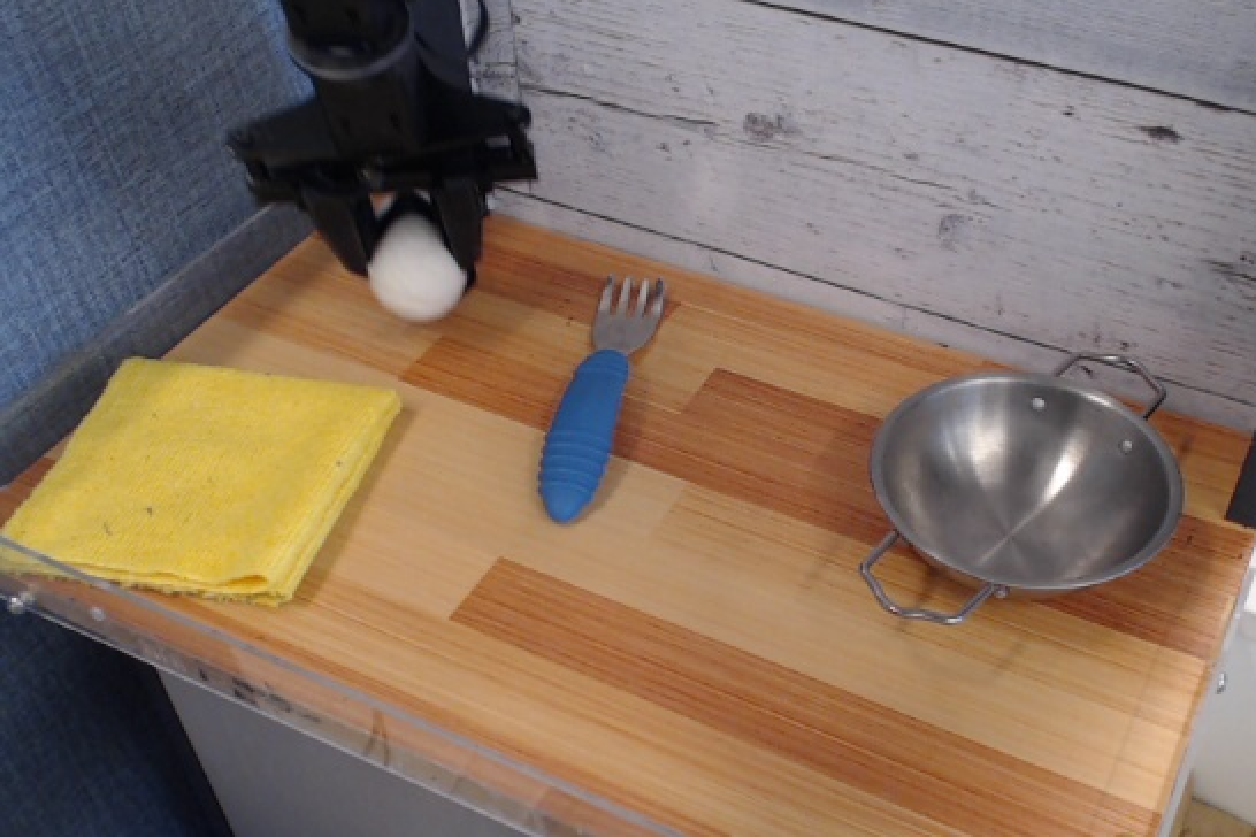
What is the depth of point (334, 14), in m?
0.425
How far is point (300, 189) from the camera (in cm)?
48.9
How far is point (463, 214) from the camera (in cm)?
50.6
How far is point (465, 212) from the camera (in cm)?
50.5
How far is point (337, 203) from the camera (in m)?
0.494
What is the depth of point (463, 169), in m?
0.492
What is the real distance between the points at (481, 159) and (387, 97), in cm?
4.9
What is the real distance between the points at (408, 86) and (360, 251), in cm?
7.8
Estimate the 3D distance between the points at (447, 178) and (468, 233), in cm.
2.6
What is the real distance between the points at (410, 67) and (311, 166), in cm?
5.1
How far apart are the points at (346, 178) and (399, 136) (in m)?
0.035
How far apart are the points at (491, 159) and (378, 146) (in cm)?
4.2
